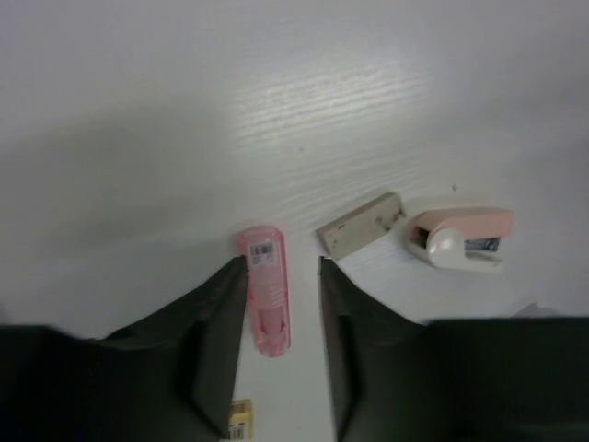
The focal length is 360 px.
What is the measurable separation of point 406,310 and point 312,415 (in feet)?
0.33

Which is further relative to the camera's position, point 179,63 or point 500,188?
point 500,188

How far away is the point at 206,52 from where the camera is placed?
0.620ft

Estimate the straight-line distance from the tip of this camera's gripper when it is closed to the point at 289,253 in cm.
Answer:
7.5

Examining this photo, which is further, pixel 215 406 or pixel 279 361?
pixel 279 361

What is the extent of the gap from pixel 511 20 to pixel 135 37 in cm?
22.0

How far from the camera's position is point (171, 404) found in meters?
0.06

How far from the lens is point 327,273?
122 millimetres

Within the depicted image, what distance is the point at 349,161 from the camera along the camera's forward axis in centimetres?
21.8

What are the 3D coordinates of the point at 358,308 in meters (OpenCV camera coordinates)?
(0.015, 0.022, 0.091)

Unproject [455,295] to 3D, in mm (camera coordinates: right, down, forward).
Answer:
(113, 53, 258)

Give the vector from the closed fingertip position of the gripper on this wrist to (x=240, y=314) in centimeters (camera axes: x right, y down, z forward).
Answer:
(-1.4, 1.5, -1.9)

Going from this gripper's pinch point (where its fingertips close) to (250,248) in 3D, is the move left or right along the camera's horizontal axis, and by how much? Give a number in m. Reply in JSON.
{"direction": "left", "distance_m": 0.020}

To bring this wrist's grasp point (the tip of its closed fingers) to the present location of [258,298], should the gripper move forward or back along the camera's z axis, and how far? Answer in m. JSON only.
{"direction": "forward", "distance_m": 0.067}

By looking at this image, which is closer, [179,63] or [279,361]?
[179,63]

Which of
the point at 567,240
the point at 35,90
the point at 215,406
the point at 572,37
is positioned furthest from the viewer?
the point at 567,240

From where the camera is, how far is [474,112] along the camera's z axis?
0.751ft

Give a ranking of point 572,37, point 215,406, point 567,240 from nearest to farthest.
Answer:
point 215,406
point 572,37
point 567,240

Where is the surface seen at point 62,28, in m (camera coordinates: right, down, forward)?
(-0.114, -0.094, 0.173)

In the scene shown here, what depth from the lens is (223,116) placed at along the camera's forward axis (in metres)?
0.20

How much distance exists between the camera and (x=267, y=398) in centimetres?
24.3

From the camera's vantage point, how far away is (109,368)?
4.6 cm

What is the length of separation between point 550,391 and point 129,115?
204mm

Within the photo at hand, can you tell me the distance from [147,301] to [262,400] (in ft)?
0.34

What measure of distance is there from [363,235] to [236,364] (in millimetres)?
124

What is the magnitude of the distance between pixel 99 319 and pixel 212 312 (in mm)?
154

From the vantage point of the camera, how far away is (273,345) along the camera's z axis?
22.5cm
